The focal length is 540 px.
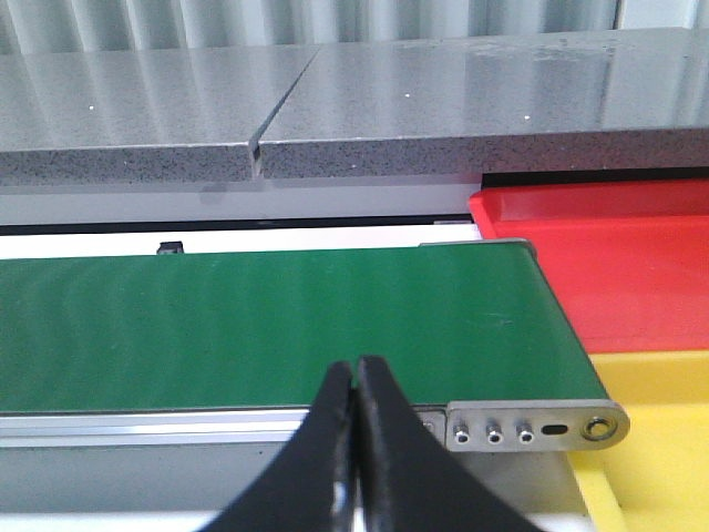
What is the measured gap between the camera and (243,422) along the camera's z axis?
0.255 m

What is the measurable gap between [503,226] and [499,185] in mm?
41

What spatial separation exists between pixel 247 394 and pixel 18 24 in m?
1.130

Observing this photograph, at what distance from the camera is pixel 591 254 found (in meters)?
0.495

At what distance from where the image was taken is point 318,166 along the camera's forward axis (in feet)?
1.729

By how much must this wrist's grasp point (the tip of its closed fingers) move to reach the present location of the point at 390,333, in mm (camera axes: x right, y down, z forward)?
(19, 11, 180)

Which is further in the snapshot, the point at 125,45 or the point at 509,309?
the point at 125,45

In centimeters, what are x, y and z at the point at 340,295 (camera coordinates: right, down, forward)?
(-0.6, 2.6, 33.1)

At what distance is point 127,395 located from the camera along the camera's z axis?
26.5 centimetres

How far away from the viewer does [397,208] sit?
1.859 feet

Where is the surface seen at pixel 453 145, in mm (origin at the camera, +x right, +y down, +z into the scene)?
(96, -101, 511)

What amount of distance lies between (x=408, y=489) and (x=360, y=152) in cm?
46.7

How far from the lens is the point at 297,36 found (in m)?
1.059

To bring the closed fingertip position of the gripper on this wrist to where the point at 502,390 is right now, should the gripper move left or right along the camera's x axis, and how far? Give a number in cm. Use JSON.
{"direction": "right", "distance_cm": 6.7}

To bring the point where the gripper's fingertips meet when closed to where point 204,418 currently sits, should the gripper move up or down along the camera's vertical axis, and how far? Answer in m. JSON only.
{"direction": "down", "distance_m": 0.045}

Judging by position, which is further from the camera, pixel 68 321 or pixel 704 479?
pixel 68 321

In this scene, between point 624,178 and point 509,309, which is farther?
point 624,178

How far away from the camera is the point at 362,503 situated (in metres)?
0.099

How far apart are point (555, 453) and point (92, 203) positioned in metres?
0.500

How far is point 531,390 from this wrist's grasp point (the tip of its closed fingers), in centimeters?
16.3

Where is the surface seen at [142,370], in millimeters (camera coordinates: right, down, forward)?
(-107, 60, 280)

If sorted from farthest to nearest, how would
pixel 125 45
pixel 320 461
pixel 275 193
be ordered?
pixel 125 45 → pixel 275 193 → pixel 320 461

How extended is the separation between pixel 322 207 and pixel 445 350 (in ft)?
1.028

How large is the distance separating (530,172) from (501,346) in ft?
0.982

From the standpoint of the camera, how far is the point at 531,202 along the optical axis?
541 mm

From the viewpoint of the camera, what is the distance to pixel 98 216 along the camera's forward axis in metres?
0.582

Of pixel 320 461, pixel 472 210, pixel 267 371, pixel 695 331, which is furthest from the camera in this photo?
pixel 472 210
